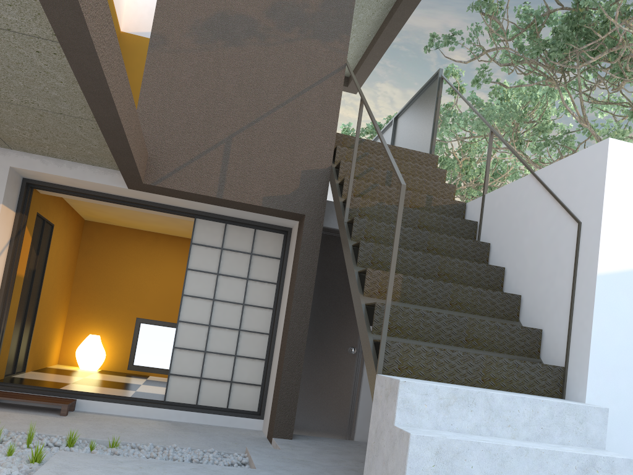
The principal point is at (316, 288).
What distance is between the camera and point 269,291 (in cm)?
557

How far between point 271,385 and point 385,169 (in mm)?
2322

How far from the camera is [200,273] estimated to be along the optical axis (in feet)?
17.8

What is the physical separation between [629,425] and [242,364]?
348 cm

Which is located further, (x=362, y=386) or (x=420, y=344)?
(x=362, y=386)

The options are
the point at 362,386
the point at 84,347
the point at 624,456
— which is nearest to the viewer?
the point at 624,456

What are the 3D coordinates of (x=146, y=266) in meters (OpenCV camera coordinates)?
(-2.47, -0.32, 7.92)

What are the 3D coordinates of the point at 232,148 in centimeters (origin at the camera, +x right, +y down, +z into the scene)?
(-74, -124, 481)

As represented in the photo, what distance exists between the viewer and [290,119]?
494cm

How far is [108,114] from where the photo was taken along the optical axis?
3149 mm

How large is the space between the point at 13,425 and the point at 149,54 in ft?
10.5

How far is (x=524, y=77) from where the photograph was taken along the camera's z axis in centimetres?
662

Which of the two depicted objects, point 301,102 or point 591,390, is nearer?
point 591,390

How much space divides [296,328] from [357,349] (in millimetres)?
833

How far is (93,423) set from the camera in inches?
178

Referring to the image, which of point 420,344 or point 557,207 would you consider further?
point 557,207

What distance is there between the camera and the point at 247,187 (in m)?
4.81

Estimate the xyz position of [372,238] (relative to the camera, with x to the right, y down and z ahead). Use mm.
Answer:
(412, -373, 4017)

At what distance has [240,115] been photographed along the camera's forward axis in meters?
4.84

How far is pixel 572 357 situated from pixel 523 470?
0.96 m

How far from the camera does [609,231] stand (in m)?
3.08

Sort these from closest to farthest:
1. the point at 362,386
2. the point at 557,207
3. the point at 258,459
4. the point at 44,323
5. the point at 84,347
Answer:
1. the point at 557,207
2. the point at 258,459
3. the point at 362,386
4. the point at 44,323
5. the point at 84,347

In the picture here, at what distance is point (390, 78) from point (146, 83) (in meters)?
14.8
